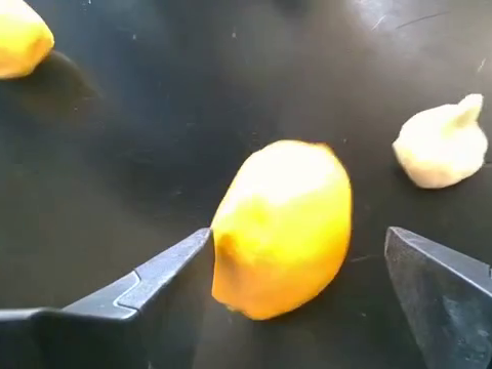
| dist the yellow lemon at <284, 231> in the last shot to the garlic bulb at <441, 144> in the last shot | 7 cm |
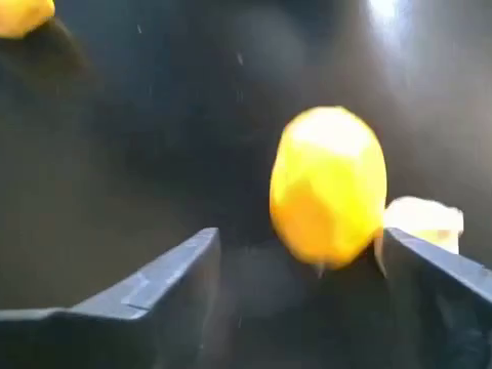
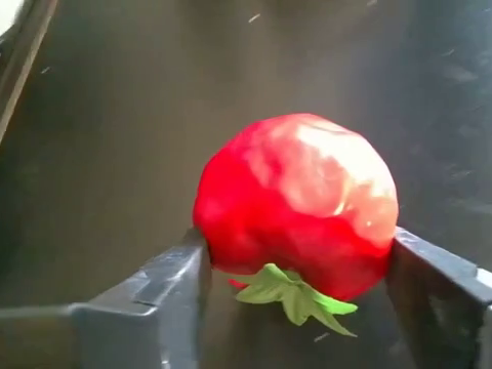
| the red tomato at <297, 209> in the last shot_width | 6 cm |
